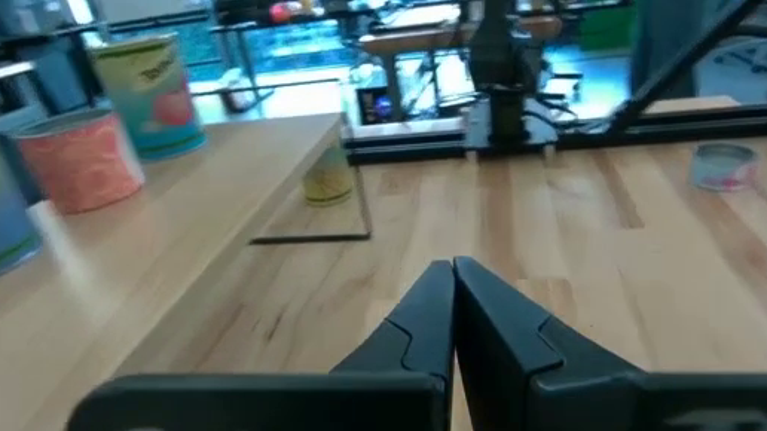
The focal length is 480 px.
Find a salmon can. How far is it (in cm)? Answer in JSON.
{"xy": [78, 153], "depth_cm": 31.8}
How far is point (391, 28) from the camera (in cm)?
202.4
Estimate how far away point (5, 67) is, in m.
3.073
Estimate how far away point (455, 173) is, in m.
0.661
